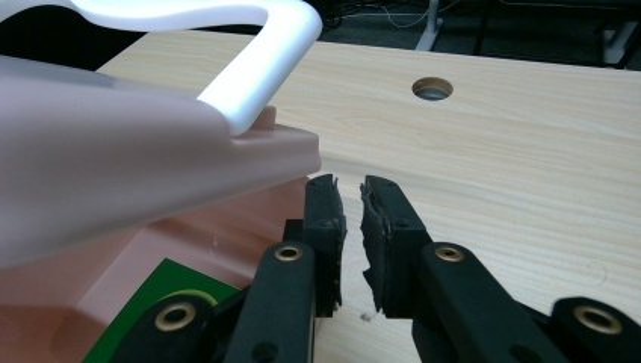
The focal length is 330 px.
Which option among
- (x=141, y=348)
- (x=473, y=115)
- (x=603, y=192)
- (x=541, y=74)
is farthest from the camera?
(x=541, y=74)

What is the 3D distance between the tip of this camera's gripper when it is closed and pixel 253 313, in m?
0.063

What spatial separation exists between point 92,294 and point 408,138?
343mm

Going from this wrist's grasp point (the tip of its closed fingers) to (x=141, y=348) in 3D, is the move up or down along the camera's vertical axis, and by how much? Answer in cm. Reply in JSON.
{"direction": "down", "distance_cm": 2.0}

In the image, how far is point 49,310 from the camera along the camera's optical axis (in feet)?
0.870

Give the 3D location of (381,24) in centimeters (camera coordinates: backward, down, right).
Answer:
(-178.6, -85.1, 33.7)

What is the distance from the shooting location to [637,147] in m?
0.315

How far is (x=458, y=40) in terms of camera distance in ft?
5.153

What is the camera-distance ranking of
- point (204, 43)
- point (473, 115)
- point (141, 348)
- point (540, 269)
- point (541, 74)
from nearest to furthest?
point (141, 348), point (540, 269), point (473, 115), point (541, 74), point (204, 43)

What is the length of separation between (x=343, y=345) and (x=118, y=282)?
20.9 centimetres

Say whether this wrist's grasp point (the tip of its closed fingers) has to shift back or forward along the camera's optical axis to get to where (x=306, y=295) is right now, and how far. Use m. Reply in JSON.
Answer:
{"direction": "back", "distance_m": 0.053}

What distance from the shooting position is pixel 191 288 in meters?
0.197

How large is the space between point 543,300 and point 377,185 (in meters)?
0.219

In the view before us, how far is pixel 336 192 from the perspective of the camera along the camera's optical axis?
3.91 inches

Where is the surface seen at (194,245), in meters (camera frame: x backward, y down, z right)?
(-0.308, 0.061, -0.118)

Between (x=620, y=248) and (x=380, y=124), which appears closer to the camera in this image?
(x=620, y=248)

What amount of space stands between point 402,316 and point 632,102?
43.4cm

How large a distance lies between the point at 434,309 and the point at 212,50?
57.8cm

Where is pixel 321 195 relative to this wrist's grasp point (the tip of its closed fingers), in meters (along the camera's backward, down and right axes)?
(0.017, -0.002, -0.008)

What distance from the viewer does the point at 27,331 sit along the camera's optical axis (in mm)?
255

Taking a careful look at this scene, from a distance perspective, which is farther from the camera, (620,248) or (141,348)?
(620,248)

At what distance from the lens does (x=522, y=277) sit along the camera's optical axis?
25.3cm

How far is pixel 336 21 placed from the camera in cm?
185.3

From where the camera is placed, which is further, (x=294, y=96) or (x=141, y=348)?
(x=294, y=96)

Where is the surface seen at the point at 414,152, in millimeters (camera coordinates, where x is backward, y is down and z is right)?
(-350, -31, 101)

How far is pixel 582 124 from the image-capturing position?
34.3 centimetres

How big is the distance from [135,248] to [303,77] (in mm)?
299
